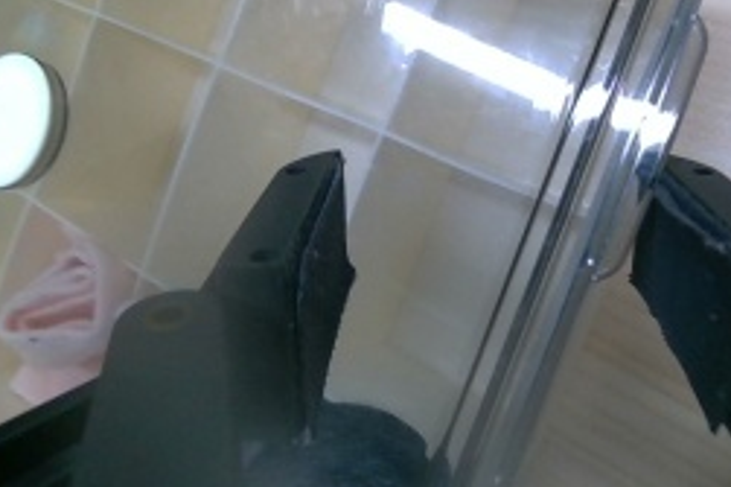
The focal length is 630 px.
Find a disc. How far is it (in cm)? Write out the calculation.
Location: (13, 121)
Edges: (13, 53), (13, 188)
Apparent span = 188 − 53 = 135 px
Actual span ≈ 3.5 cm
Distance from the camera = focal length × actual span ÷ apparent span = 630 × 3.5 ÷ 135 = 16.3 cm
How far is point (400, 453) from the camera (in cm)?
11.0
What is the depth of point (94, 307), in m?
0.174
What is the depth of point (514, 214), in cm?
18.5
